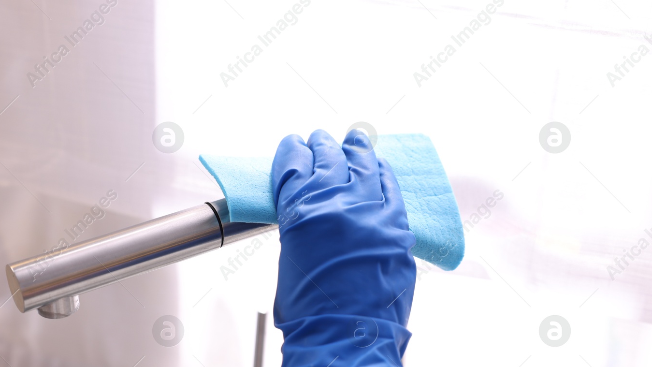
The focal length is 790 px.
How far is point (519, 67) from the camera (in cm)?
60.8
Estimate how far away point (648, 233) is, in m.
0.617
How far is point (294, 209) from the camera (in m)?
0.492
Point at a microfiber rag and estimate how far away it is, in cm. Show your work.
Position in the image: (410, 179)
Opposite edges: (201, 162), (456, 206)
Size in pixels = sqrt((456 - 201)^2 + (206 - 162)^2) = 259 px
True size: about 17.5 cm
Distance from the camera = focal length * true size / size in pixels = 790 * 17.5 / 259 = 53.4 cm
